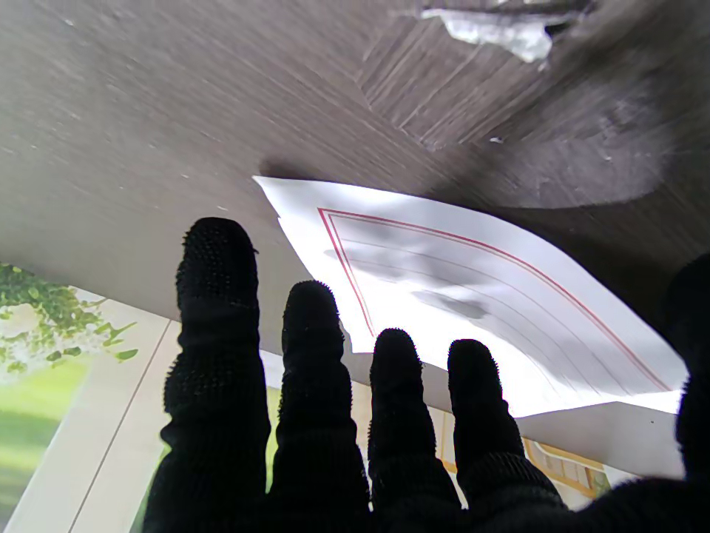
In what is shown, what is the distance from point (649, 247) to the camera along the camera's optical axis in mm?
101

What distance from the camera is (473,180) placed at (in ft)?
0.322

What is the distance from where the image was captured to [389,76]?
0.078 meters

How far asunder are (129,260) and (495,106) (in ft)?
0.818

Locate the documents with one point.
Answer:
(480, 296)

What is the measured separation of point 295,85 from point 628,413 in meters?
0.314

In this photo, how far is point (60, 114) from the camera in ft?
0.416

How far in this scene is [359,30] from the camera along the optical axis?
7.2 centimetres

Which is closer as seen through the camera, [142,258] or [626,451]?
[142,258]

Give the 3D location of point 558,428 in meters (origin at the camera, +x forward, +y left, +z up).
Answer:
(0.418, -0.218, -0.174)

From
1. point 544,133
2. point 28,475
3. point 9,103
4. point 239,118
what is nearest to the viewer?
point 544,133

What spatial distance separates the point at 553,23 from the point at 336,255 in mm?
111

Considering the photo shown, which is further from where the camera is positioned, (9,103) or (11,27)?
(9,103)

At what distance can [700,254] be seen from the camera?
96mm

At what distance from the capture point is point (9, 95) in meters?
0.126

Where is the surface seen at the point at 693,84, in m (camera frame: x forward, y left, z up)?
(0.061, -0.055, 0.030)

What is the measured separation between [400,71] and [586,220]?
0.061 m

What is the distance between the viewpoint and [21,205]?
0.218m
